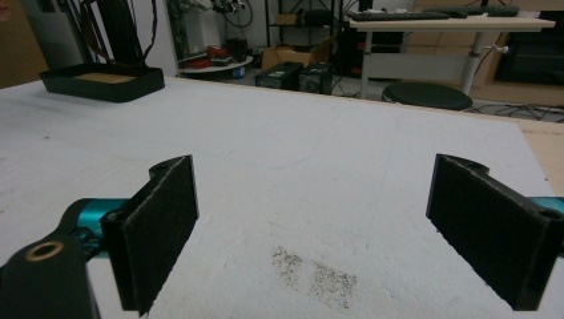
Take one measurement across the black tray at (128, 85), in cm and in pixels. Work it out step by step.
Actual size ≈ 20.1 cm
Edges: (40, 77), (163, 87)
Size in pixels = √((163 − 40)² + (87 − 77)²) = 123 px
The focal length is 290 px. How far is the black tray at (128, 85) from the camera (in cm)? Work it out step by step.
Depth = focal length × actual size / size in pixels = 290 × 20.1 / 123 = 47.4 cm
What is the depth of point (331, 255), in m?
0.174
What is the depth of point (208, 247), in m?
0.183
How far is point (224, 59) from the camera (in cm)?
269.5
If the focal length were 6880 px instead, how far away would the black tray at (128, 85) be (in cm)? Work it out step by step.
Depth = focal length × actual size / size in pixels = 6880 × 20.1 / 123 = 1124.3 cm
